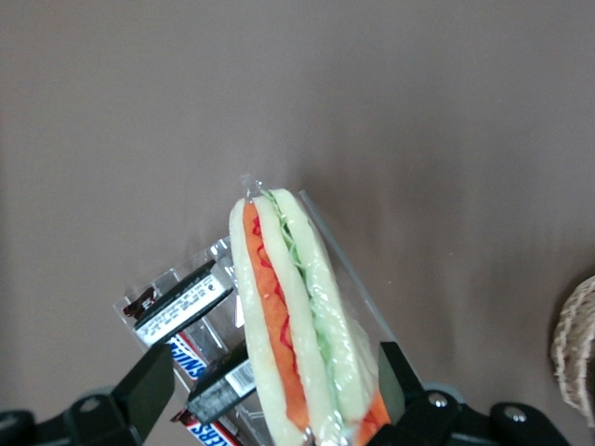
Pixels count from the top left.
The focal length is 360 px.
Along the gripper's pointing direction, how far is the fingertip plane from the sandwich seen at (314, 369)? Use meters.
about 0.007 m

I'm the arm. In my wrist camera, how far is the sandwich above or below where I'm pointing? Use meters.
down by 0.014 m

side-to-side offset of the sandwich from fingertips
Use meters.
right by 0.016 m

